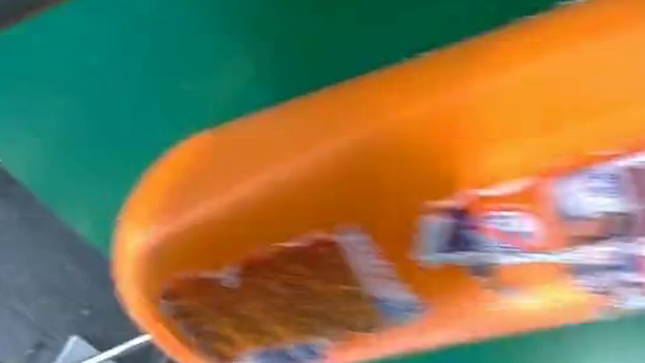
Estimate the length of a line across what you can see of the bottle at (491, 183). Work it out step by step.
Physical size ~ 7.6 cm
Edges: (467, 41), (518, 332)
Apparent size = sqrt((518 - 467)**2 + (332 - 41)**2) = 295 px
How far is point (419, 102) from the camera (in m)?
0.131
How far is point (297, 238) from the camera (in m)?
0.148
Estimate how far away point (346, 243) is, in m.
0.144
